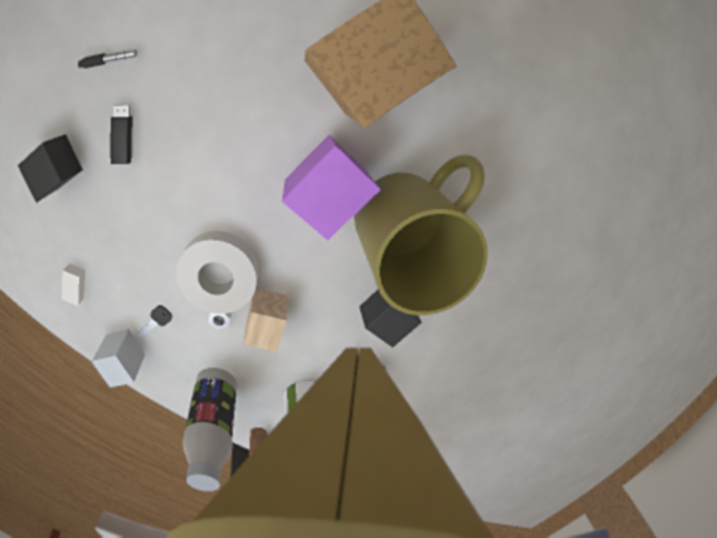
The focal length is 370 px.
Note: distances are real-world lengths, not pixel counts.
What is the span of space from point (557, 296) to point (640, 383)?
397 millimetres

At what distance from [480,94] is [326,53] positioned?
0.548 feet

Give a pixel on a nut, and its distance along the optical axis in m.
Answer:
(217, 322), 0.339 m

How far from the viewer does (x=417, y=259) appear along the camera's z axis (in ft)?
1.06

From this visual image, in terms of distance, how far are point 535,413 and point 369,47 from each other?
1.832ft

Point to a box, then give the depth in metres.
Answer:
[378, 59], 0.173 metres

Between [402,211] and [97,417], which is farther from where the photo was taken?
[97,417]

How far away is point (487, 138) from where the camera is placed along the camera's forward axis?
29.9 cm

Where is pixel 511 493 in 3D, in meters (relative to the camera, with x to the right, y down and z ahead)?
(0.325, 0.495, 0.667)

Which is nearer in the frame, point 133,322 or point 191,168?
point 191,168

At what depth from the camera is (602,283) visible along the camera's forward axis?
1.331 feet

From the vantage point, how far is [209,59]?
0.24m

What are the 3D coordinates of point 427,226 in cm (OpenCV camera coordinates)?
(6.2, -3.8, 32.7)

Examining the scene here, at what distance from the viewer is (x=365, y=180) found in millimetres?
244

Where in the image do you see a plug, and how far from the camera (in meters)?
(121, 135), 0.242 meters

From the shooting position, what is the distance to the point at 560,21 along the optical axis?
0.822 feet

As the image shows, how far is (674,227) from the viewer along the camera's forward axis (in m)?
0.39

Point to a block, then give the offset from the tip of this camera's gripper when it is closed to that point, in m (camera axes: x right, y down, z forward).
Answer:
(327, 189), offset (-0.021, -0.087, 0.094)

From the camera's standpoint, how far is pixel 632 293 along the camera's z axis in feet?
1.41

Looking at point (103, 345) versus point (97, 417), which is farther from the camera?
point (97, 417)

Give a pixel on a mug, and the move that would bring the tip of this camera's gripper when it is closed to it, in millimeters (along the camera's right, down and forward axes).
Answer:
(429, 244), offset (63, -56, 181)

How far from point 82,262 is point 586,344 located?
0.62 m
